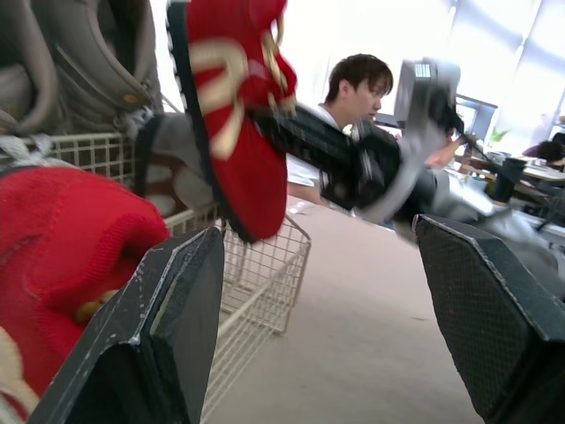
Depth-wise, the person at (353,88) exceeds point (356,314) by 74.6 cm.
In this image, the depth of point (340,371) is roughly 32.0 cm.
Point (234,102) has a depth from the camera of 21.6 cm.
